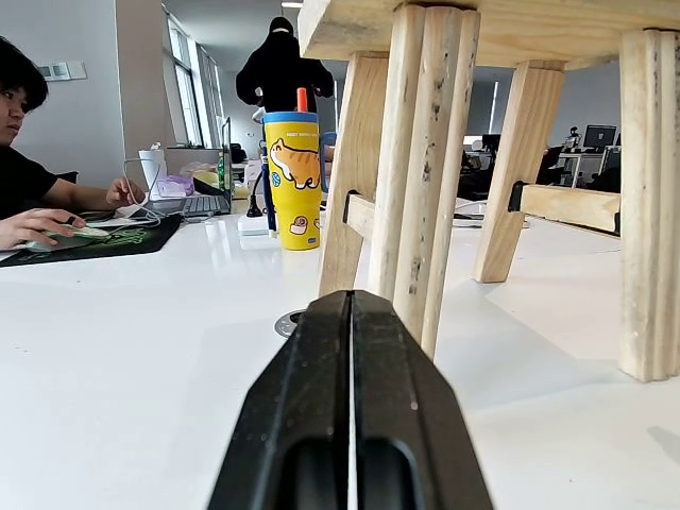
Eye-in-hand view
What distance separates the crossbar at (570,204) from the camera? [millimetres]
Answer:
It's about 244 mm away.
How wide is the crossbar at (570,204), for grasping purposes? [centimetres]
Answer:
Roughly 2.5 cm.
